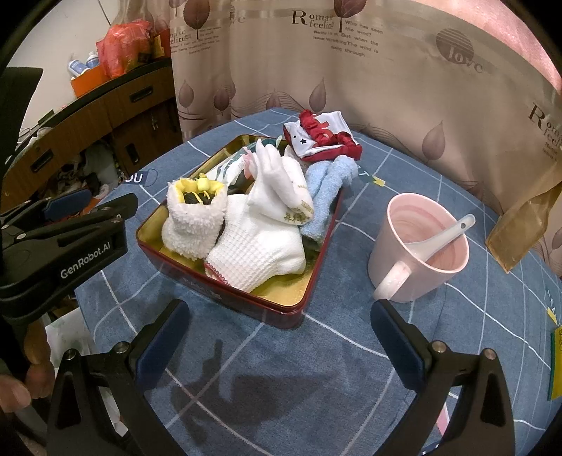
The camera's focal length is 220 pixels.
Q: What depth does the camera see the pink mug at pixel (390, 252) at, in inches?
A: 6.4 in
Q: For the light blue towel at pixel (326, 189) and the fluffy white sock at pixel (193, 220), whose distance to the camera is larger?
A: the light blue towel
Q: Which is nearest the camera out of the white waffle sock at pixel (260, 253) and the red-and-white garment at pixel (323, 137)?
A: the white waffle sock
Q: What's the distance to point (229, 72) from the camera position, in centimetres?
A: 45.1 cm
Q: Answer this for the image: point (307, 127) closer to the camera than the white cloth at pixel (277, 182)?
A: no
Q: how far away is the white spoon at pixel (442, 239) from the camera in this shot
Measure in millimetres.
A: 174 mm
